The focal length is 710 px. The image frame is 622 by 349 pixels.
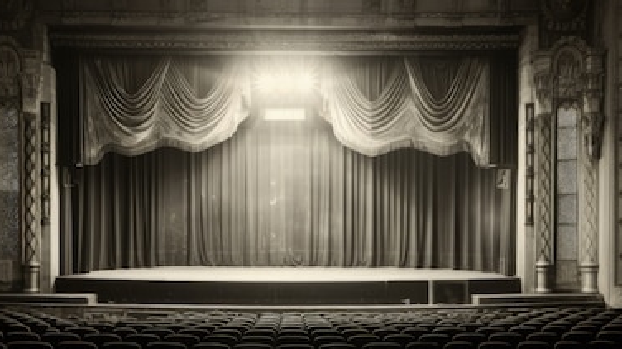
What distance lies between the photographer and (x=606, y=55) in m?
12.2

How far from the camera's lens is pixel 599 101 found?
12184mm

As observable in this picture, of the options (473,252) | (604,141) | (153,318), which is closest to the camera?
(153,318)

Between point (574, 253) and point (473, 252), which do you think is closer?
point (574, 253)

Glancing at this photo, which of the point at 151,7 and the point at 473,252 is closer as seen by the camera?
the point at 151,7

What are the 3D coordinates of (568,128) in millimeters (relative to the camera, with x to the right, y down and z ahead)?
(4464, -806, 12595)

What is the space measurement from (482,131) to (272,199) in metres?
5.03

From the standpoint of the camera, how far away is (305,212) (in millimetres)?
16282

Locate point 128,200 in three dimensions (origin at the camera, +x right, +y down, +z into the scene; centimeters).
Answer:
(-403, 58, 1557)

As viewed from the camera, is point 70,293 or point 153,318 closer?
point 153,318

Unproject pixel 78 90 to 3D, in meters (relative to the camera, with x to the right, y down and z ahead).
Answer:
(-4.46, -1.62, 13.51)

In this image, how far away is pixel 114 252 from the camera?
15.4 m

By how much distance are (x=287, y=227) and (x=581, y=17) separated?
749cm

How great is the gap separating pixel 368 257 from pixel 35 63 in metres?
8.22

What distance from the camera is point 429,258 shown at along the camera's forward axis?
15.9 m

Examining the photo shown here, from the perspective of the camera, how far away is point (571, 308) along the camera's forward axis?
37.2ft

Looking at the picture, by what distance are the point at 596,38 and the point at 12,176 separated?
10.4 meters

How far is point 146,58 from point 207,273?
442cm

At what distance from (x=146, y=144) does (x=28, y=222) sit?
104 inches

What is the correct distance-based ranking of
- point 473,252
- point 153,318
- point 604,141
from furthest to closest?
point 473,252, point 604,141, point 153,318

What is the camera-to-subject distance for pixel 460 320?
8.83m

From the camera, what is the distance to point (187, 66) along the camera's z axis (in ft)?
46.4

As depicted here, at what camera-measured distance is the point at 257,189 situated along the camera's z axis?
16.2 m
